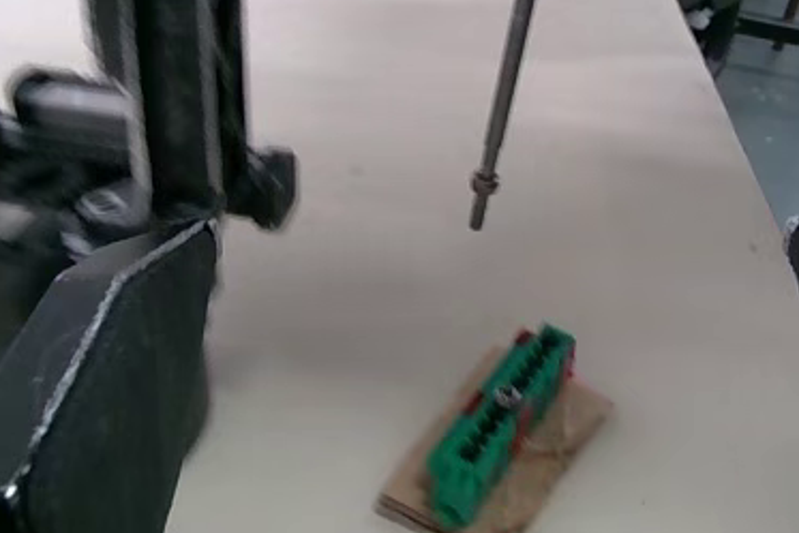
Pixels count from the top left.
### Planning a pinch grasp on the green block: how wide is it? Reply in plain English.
The green block is roughly 1.2 centimeters across.

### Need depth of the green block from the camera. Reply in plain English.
The distance between the lens and the green block is 17.7 centimeters.

